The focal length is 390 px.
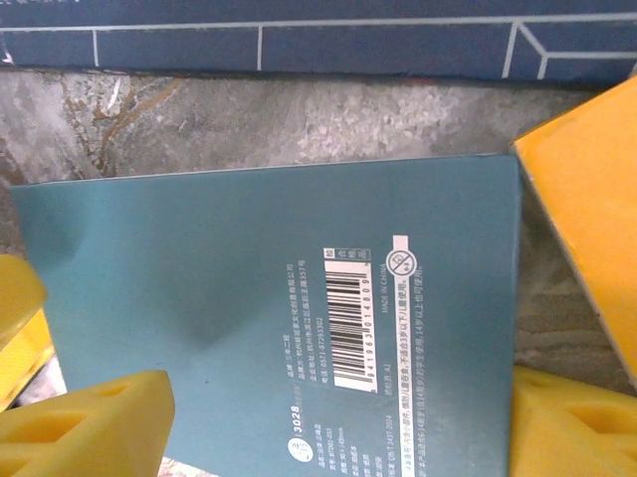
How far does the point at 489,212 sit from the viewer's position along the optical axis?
0.214ft

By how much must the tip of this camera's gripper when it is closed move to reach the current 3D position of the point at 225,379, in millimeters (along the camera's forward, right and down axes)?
(10, -26, 2)

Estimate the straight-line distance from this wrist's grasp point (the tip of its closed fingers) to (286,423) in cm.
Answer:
1.6

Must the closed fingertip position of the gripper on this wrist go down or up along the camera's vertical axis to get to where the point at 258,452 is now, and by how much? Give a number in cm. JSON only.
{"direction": "down", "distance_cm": 2.4}

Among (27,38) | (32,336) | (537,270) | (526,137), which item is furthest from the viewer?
(32,336)

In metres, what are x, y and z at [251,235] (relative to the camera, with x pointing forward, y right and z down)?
(0.086, -0.015, -0.001)

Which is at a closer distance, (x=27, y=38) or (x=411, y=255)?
(x=411, y=255)

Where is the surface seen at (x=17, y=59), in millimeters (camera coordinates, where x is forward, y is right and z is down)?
(112, -88, -53)

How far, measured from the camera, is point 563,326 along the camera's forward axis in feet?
0.272

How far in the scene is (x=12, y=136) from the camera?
138 millimetres

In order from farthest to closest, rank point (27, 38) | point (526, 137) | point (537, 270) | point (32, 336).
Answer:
point (32, 336) > point (27, 38) > point (537, 270) > point (526, 137)

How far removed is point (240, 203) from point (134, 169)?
0.177ft

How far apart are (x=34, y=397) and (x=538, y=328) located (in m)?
0.214

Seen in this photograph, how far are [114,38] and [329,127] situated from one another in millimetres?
59

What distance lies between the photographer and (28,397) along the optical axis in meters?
0.183

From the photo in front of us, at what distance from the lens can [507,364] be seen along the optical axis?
0.072 meters

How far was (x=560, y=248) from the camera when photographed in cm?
7.9

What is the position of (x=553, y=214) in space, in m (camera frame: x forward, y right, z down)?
(0.063, 0.038, -0.004)

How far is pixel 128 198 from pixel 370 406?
0.079m

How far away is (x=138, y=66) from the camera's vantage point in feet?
0.316

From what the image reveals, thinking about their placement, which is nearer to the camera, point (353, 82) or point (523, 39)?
point (523, 39)

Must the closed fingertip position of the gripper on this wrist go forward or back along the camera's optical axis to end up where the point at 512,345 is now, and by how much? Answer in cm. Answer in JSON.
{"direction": "back", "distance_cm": 2.2}

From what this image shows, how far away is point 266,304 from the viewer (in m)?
0.090

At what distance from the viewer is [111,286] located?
0.113m

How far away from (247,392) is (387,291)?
5.0 cm

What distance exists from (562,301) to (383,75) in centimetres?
6.0

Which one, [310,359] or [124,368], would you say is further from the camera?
[124,368]
